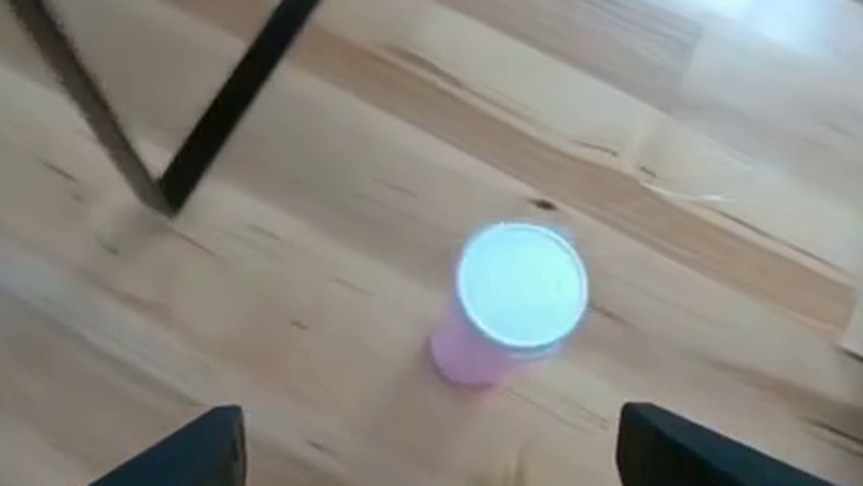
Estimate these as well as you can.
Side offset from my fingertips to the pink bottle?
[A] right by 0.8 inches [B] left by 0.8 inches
A
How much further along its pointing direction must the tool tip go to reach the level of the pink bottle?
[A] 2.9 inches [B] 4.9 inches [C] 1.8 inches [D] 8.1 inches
C
